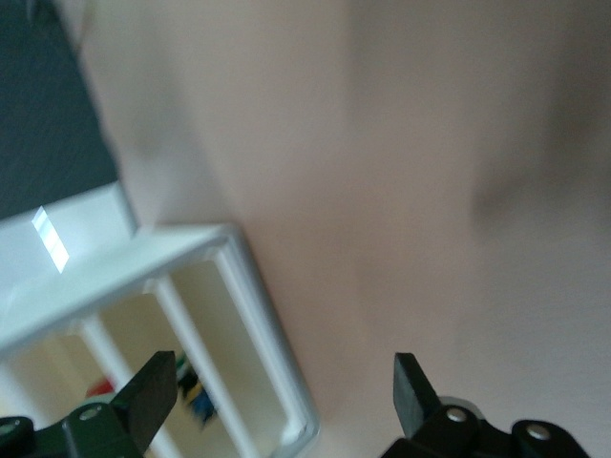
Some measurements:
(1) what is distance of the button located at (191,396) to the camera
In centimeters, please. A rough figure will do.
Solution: Close to 41 centimeters.
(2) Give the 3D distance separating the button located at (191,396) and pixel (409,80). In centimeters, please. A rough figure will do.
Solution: Estimated: 39 centimeters.
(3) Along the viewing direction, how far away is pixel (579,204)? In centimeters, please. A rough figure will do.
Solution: Estimated at 14 centimeters.
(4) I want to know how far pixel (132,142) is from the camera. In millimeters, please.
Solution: Somewhere near 554 millimeters.
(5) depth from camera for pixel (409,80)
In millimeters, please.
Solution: I'd say 172 millimeters.
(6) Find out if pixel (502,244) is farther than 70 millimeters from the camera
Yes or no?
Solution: yes
